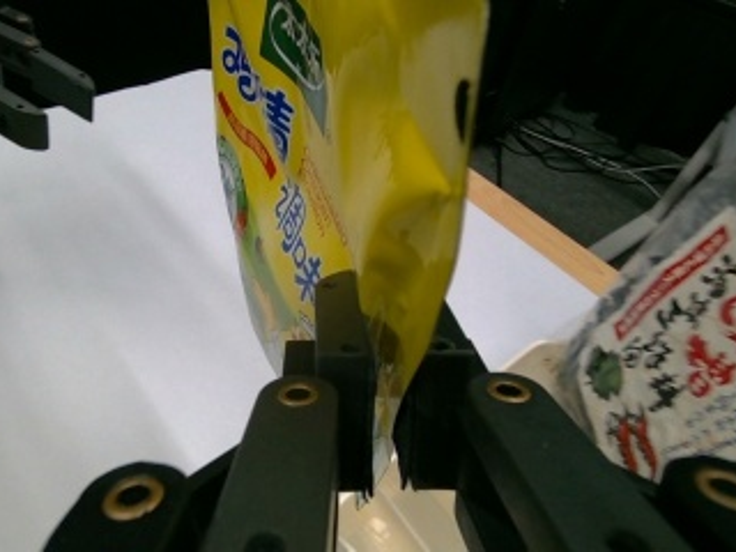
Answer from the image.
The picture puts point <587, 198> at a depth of 1.804 m.
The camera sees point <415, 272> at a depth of 0.073 m.
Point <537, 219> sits 0.568 m from the camera.
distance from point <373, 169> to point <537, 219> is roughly 0.530 m
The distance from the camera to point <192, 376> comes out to 0.359 m.
